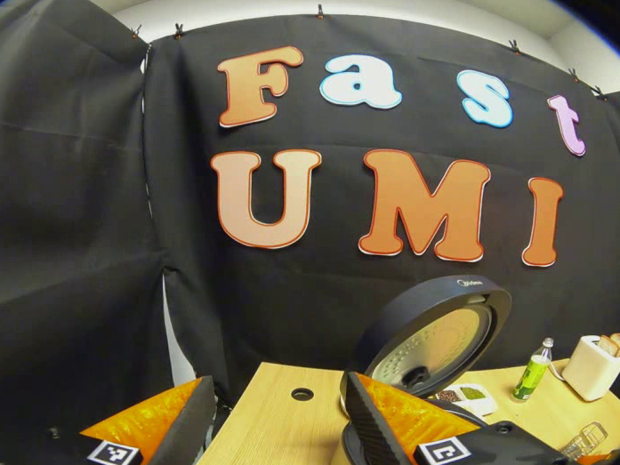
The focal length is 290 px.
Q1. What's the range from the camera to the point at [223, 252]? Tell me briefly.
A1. From the lens, the point at [223, 252] is about 895 millimetres away.

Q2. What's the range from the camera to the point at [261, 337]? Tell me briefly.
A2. From the lens, the point at [261, 337] is about 903 millimetres away.

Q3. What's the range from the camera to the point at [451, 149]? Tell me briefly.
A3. From the lens, the point at [451, 149] is about 719 millimetres away.

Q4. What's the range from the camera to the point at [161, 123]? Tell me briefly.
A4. From the lens, the point at [161, 123] is about 823 millimetres away.

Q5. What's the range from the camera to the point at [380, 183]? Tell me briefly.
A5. From the lens, the point at [380, 183] is about 745 millimetres away.

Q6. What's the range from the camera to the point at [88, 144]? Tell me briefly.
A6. From the lens, the point at [88, 144] is about 567 millimetres away.

